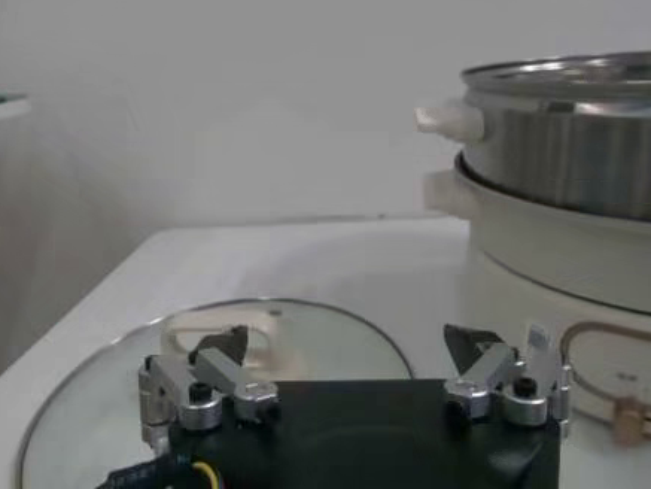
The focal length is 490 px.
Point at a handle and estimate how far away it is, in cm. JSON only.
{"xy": [452, 118], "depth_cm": 34.6}
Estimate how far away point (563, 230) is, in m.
0.292
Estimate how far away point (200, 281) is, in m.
0.570
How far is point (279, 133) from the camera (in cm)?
69.3
